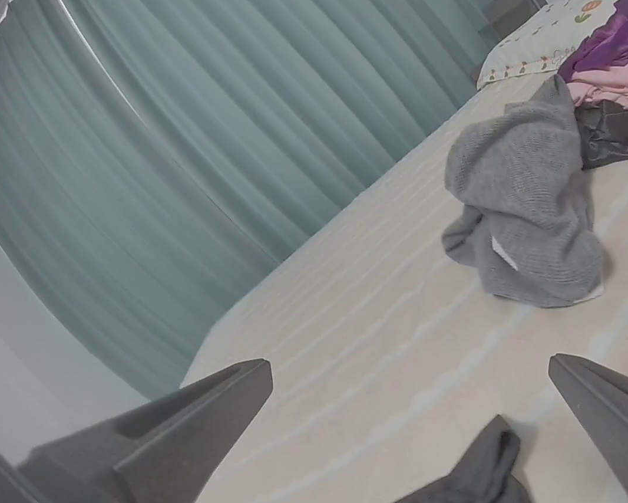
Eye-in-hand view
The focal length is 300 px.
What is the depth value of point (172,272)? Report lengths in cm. 176.7 centimeters
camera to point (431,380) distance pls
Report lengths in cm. 25.1 centimeters
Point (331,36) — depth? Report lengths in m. 1.190 meters
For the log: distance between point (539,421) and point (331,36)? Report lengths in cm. 150.0 centimeters
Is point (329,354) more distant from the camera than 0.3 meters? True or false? true
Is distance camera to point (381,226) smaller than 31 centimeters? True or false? false
